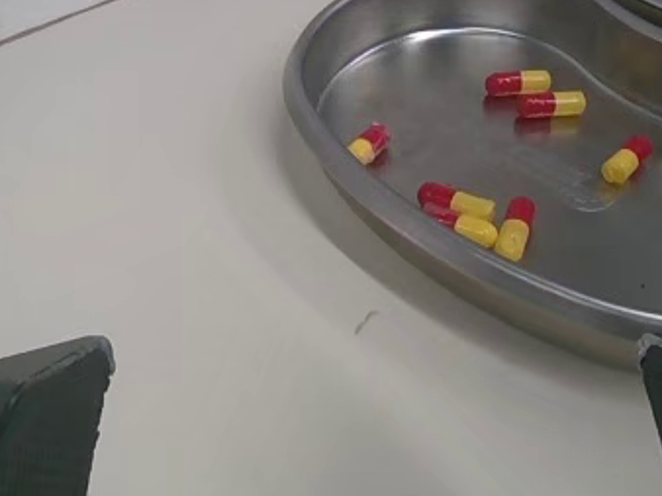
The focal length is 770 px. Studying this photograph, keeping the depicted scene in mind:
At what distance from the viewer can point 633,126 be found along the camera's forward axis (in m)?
0.24

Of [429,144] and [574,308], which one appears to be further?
[429,144]

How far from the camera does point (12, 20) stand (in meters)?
0.31

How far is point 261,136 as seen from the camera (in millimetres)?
240

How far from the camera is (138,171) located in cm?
23.1

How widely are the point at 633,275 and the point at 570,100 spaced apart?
2.73 inches

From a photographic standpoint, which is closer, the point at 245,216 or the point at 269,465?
the point at 269,465

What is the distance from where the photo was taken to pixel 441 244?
180mm

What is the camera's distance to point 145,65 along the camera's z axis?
0.27 m

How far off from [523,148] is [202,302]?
10.8 cm

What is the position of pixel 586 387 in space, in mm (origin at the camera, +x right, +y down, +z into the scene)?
(55, 30, 167)

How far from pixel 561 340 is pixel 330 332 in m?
0.05

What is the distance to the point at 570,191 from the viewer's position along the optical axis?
0.718 feet

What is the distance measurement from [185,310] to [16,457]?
0.12m

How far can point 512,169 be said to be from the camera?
22.7 cm

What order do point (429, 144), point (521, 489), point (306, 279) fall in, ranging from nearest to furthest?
1. point (521, 489)
2. point (306, 279)
3. point (429, 144)

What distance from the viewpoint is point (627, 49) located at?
241 mm

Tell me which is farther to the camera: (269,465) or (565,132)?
(565,132)

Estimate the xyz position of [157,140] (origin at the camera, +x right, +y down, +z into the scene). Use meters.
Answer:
(-0.054, -0.033, 0.241)

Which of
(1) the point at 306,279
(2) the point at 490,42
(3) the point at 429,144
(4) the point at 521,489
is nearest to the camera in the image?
(4) the point at 521,489

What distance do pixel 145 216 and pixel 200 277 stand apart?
0.03m

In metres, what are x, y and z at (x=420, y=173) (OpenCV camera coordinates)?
(0.026, -0.021, 0.227)

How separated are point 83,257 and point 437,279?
0.308 ft
